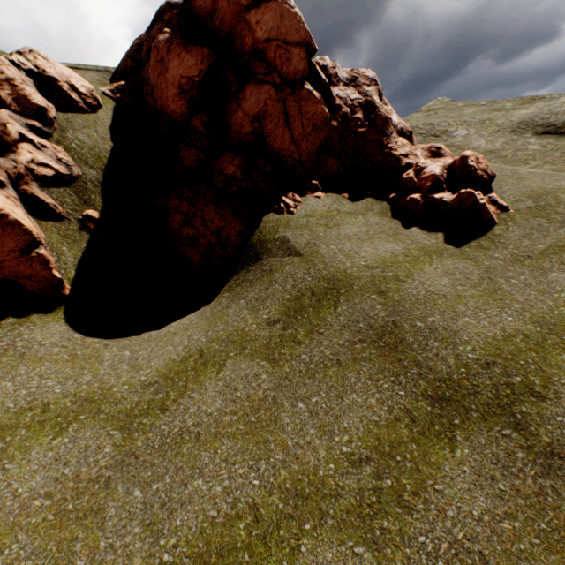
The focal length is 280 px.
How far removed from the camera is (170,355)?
6574 mm

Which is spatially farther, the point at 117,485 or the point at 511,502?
the point at 117,485

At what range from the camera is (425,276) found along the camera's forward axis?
280 inches

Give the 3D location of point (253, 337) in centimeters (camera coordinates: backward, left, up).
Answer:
(-655, 67, -128)

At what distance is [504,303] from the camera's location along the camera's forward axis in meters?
6.40

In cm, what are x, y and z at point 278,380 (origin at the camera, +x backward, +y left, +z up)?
(-577, 8, -199)

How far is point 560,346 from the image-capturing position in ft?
18.0

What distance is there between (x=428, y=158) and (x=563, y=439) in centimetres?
1021

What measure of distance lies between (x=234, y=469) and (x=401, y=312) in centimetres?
450

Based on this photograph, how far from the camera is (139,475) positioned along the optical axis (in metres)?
4.74

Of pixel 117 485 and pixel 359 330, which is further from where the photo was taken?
pixel 359 330

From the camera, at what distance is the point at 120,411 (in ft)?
18.2

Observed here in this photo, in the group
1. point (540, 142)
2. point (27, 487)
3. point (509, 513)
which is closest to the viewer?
point (509, 513)

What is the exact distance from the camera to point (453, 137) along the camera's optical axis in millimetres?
29734

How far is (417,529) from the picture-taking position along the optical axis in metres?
4.02

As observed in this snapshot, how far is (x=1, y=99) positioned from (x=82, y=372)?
8500 millimetres

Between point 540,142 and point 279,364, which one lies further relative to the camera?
point 540,142

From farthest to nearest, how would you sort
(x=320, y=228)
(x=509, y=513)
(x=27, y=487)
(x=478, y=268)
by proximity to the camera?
(x=320, y=228)
(x=478, y=268)
(x=27, y=487)
(x=509, y=513)

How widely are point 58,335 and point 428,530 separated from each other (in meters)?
8.30

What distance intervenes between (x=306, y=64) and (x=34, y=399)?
486 inches

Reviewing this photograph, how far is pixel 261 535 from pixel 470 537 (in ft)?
9.48

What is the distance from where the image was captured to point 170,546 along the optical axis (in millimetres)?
4051

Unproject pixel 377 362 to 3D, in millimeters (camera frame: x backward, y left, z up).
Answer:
(-5758, -1934, -1628)
